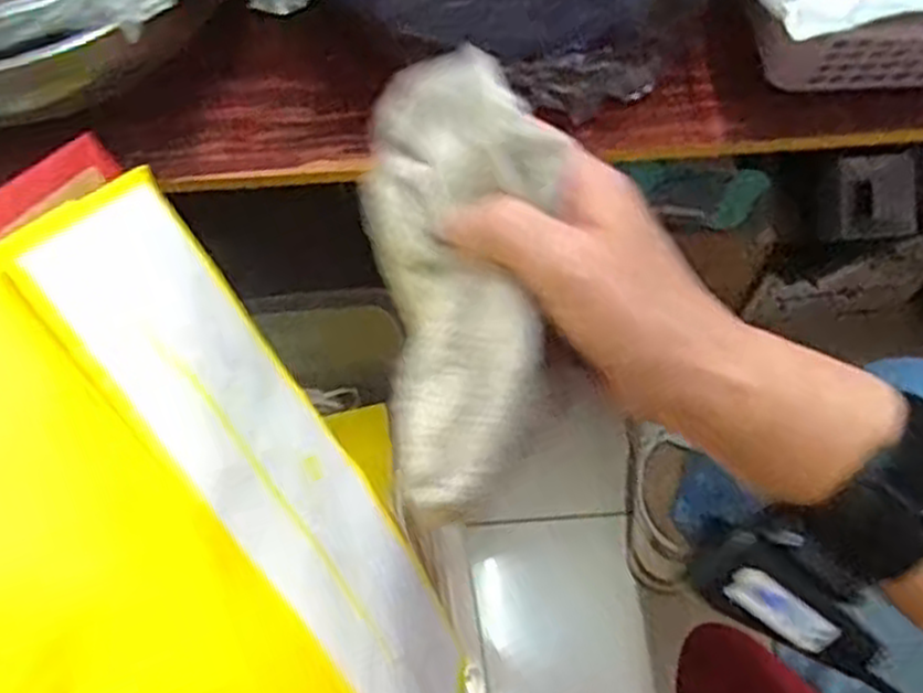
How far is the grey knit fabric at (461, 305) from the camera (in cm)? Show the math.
Opposite edges: (480, 50), (420, 526)
Physical size: about 17.9 cm
Size in pixels = sqrt((480 - 420)^2 + (526 - 50)^2) = 480 px
Focal length: about 890 px
Depth = focal length * physical size / size in pixels = 890 * 17.9 / 480 = 33.2 cm
